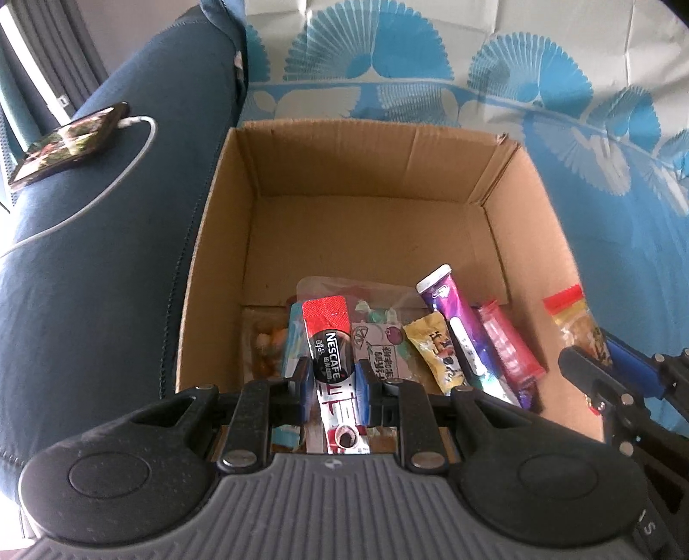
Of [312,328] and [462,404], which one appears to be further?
[312,328]

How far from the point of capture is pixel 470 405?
0.082m

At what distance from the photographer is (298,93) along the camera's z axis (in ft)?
1.464

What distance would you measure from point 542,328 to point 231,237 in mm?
288

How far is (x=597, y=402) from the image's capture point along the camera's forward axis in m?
0.112

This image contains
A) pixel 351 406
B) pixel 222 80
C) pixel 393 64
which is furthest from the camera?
pixel 393 64

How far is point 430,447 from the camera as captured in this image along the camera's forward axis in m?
0.063

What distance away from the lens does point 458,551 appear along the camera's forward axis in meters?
0.035

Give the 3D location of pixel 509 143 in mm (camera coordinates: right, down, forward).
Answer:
(169, -141, 258)

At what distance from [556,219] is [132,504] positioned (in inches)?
12.01

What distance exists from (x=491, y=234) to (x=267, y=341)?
0.877 feet

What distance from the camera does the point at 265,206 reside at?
336 millimetres

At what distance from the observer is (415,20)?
0.366 metres

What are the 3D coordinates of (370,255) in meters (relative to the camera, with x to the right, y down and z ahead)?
(0.034, -0.032, 0.318)

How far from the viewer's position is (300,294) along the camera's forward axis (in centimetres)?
25.6

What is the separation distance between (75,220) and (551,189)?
0.580 m

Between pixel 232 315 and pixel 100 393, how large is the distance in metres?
0.131

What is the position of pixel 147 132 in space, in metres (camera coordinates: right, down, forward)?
(-0.166, -0.137, 0.224)

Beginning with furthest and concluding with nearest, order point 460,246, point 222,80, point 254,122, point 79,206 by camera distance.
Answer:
point 222,80 > point 460,246 > point 254,122 > point 79,206

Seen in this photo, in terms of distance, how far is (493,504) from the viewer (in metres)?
0.043

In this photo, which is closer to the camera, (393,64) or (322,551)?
(322,551)

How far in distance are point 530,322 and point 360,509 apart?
0.928 feet

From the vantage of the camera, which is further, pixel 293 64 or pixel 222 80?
pixel 293 64
